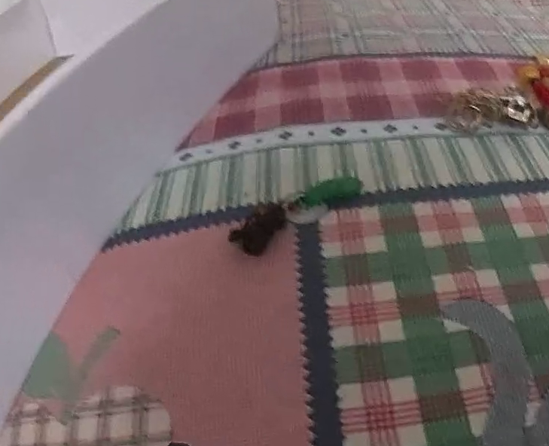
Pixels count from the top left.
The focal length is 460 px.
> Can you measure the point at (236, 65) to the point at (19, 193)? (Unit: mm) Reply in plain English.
About 202 mm apart.
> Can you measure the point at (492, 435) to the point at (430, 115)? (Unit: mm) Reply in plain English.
About 208 mm apart.
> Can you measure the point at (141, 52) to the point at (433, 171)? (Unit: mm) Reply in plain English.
About 181 mm apart.
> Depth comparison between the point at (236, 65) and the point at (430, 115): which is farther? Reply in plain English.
It's the point at (236, 65).
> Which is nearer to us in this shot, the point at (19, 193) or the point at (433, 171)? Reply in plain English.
The point at (19, 193) is nearer the lens.
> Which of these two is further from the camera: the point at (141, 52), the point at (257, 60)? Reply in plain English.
That would be the point at (257, 60).
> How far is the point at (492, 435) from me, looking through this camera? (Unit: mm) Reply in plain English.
It's 147 mm away.
